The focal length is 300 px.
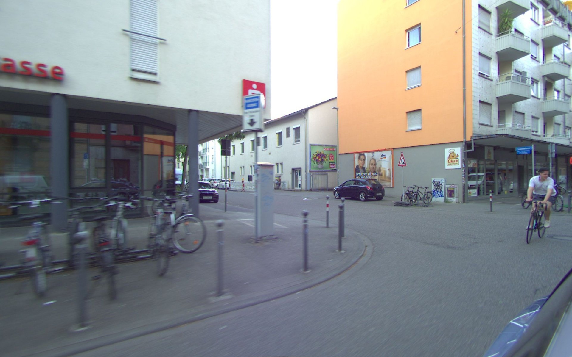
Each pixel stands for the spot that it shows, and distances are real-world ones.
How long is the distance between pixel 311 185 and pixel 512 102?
59.0ft

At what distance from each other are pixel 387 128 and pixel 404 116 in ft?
5.00

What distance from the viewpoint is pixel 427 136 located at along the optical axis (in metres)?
19.1

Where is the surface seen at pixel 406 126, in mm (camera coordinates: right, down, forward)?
(8557, -3230, 20377)

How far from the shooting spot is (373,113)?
22.8 metres

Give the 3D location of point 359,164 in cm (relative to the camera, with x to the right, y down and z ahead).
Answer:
(629, -79, 2406)

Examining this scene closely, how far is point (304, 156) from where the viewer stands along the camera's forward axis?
32410 mm

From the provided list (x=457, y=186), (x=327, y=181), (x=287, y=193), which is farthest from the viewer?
(x=327, y=181)

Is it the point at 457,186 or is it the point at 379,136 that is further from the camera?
the point at 379,136

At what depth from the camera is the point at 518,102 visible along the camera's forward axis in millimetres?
19982

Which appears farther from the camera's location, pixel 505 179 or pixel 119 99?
pixel 505 179

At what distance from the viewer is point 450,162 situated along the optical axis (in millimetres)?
17927

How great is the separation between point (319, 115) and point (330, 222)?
23614 millimetres

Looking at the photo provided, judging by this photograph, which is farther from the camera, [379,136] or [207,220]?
[379,136]

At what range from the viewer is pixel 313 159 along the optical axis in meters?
31.8

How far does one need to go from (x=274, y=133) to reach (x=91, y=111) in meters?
30.1

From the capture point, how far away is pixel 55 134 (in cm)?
692

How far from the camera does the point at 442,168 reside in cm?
1833

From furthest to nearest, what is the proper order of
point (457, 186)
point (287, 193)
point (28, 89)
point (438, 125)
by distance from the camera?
point (287, 193), point (438, 125), point (457, 186), point (28, 89)

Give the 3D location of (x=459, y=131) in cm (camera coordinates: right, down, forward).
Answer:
(1043, -246, 1737)

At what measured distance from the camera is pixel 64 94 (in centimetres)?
703

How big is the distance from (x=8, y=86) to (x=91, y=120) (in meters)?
2.35

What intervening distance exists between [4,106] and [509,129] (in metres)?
23.5
